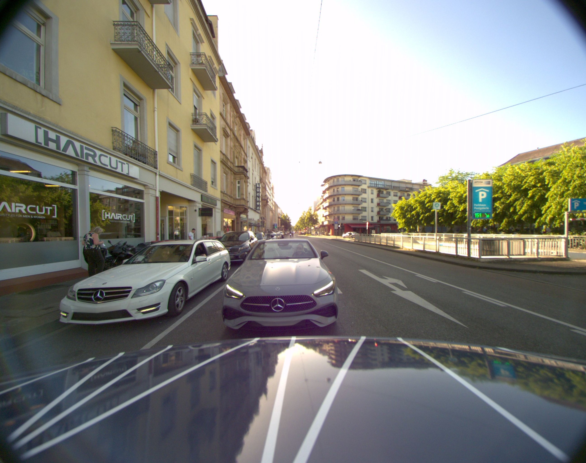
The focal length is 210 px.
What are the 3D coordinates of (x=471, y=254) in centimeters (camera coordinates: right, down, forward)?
(869, 101, 1005)

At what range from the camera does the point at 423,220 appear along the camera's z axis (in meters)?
29.5

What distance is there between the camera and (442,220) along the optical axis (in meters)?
26.5

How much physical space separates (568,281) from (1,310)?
15.4 metres

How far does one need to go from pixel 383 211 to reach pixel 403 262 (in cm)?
5936

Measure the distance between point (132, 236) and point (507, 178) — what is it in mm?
29881

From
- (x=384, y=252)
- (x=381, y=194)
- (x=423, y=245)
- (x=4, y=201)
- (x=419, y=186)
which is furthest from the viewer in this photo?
(x=419, y=186)

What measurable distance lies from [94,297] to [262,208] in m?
42.5

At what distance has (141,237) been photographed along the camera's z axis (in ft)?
31.4

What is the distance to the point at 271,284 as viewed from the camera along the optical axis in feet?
10.4

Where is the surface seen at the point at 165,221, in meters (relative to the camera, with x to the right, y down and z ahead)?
(-8.33, -0.77, 13.32)

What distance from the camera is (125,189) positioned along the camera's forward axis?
27.9 feet

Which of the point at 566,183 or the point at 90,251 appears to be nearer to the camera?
the point at 90,251

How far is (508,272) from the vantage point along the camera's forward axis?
25.9 ft

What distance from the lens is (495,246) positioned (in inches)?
378

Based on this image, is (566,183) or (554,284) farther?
(566,183)

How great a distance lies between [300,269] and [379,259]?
30.6 feet

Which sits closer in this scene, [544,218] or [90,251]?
[90,251]

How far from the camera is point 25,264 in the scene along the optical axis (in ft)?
17.5

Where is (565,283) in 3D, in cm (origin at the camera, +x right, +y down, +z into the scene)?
(870, 159, 659)

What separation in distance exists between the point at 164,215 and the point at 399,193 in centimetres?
7267

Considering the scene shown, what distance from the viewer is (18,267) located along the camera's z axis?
5219mm

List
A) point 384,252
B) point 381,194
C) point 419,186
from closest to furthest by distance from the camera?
point 384,252 < point 381,194 < point 419,186
